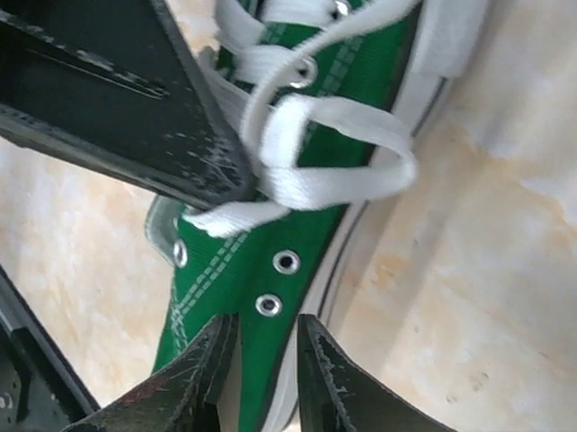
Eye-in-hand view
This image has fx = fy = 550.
from the fingertips, is the shoe at (336, 65) under 2 inches away
Answer in JSON.
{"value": false}

